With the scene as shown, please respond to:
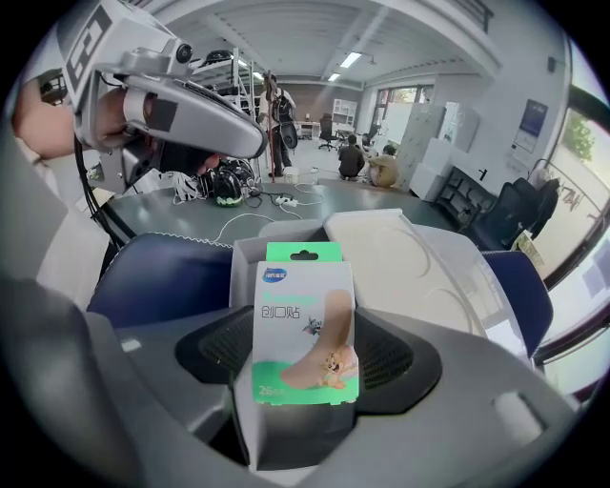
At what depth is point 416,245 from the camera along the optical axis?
17.3cm

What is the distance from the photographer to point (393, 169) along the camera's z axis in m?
2.13

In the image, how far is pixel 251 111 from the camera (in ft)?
5.48

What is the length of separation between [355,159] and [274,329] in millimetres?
2938

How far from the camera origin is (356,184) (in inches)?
89.59

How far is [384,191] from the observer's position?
2.12 m

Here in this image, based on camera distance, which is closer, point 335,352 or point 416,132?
point 335,352

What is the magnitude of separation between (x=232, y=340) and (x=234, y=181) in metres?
1.61

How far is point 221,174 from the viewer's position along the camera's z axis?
129.0cm

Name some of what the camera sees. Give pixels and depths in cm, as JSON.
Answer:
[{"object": "white container", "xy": [250, 262], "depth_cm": 20.8}, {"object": "small package", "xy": [303, 319], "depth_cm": 8.8}]

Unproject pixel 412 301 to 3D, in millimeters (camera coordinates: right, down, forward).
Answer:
(109, 64, 121)

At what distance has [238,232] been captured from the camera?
4.249 feet

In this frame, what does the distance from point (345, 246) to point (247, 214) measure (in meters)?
1.48

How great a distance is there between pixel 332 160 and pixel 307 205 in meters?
2.44

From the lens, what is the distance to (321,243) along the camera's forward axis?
0.390 ft

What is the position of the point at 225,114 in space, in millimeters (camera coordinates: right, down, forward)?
(-47, -72, 61)

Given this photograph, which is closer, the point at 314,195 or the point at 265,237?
the point at 265,237
